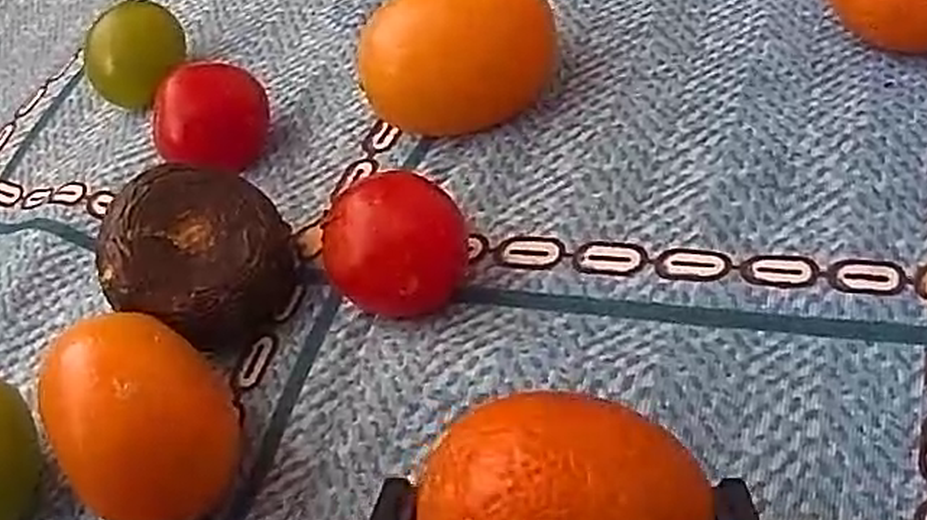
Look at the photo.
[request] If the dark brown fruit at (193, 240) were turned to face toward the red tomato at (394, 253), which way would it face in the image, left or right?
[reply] right
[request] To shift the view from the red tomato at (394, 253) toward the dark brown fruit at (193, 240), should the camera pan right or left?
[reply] left
